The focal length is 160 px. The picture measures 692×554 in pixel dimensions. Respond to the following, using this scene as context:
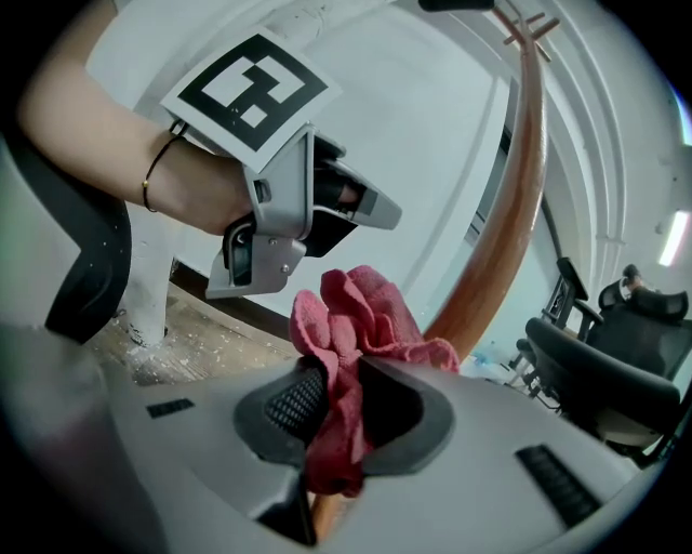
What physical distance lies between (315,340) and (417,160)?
1.775 ft

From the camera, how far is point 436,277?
1.774 feet

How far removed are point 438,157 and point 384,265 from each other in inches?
15.31

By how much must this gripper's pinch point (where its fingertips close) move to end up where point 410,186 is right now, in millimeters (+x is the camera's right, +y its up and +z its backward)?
(195, 311, -328)

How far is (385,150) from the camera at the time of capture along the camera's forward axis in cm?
37.7

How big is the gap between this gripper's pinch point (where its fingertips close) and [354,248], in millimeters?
377

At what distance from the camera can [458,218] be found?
473 millimetres

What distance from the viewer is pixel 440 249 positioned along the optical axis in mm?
507

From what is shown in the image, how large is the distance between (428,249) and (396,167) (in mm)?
277

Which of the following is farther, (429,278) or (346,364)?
(429,278)

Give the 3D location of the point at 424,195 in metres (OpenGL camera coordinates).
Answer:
(0.239, 0.242, -0.450)

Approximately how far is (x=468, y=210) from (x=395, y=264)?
1.082 ft

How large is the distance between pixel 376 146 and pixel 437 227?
311 mm

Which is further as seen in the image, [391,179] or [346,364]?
[391,179]

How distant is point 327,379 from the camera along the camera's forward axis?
84 mm

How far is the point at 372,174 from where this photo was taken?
397mm

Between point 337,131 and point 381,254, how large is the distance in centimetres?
36.1

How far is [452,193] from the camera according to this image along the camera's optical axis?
17.77 inches

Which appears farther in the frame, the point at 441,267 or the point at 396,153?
the point at 441,267

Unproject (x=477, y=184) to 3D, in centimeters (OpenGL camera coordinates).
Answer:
(45.5, 31.1, -43.8)

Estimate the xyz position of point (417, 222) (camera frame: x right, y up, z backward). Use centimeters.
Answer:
(22.4, 16.1, -47.9)

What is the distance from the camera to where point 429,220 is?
479 mm

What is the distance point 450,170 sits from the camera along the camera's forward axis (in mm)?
425
